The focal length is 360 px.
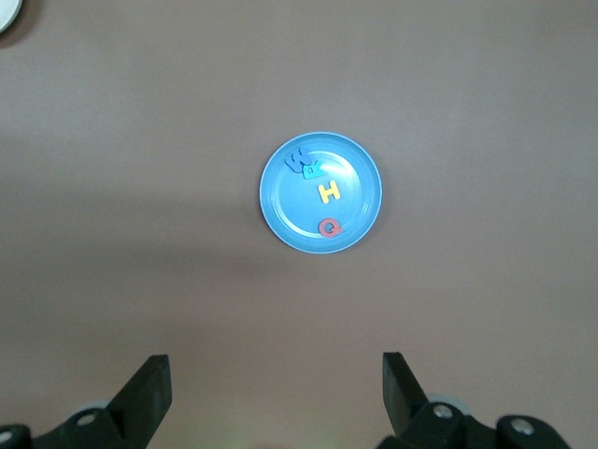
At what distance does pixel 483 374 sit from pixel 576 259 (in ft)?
0.849

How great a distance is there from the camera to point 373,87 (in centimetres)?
57.9

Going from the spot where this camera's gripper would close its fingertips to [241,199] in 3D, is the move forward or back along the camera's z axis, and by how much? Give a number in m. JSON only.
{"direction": "forward", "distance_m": 0.449}

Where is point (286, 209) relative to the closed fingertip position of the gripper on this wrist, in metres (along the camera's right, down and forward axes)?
(-0.014, -0.088, 0.446)

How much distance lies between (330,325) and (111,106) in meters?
0.526

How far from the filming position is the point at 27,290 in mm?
649

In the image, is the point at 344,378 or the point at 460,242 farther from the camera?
the point at 344,378

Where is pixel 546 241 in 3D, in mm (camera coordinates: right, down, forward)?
(419, 27, 613)

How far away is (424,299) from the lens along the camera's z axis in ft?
2.083

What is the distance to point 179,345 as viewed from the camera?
66.0 cm

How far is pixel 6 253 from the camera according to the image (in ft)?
2.094

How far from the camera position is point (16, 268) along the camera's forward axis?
0.642 m

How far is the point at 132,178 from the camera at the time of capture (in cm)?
61.1

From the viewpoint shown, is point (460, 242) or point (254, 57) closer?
point (254, 57)

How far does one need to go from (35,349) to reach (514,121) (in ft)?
3.072

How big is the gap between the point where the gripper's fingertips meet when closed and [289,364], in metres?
0.533

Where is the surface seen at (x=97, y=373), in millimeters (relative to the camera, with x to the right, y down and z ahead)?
(-382, 277, 673)

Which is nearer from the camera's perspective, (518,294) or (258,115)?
(258,115)

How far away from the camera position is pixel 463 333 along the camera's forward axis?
64.4 cm

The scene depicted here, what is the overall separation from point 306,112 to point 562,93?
41.1cm

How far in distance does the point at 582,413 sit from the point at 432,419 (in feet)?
2.621

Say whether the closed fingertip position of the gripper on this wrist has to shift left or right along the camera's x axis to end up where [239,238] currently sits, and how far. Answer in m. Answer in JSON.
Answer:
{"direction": "left", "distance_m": 0.095}

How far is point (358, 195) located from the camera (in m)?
0.603

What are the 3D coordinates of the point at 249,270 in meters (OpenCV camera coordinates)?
(-0.091, 0.078, 0.634)

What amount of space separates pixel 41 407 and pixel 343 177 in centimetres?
71.6
